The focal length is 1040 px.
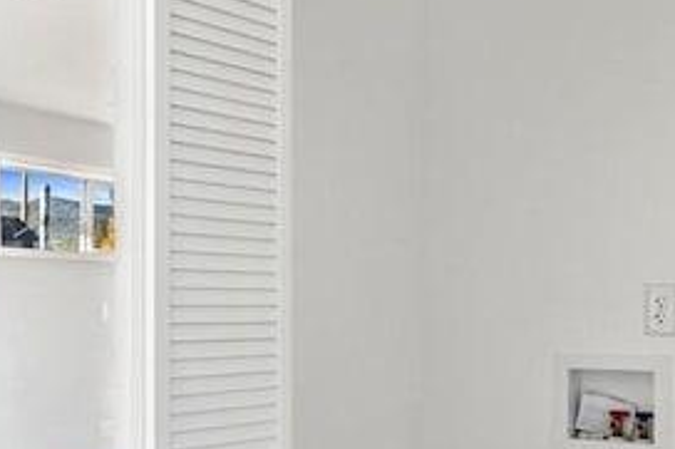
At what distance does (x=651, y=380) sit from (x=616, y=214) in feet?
1.40

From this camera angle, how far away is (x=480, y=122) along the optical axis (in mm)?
2819

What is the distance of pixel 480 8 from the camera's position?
2.84 meters

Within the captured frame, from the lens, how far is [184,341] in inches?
77.1

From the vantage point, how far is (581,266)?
2631mm

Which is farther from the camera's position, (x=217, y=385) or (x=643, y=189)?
(x=643, y=189)

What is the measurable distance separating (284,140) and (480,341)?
91 centimetres

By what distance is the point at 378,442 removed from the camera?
2668mm

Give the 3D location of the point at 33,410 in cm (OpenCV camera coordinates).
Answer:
(-204, 125, 696)

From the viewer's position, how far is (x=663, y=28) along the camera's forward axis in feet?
8.35

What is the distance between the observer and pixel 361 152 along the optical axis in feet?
8.73

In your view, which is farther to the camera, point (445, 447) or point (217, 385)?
point (445, 447)

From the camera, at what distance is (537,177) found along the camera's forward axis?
2.72m

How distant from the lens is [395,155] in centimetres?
279

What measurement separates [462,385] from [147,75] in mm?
1326

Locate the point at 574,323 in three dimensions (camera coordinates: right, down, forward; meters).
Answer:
(0.61, 0.26, 2.64)

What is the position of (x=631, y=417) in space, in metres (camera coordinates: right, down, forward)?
(0.74, 0.49, 2.57)

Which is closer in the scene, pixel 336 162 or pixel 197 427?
pixel 197 427

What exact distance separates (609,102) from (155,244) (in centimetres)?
129

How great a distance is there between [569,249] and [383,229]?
49cm

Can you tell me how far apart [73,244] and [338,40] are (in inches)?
202
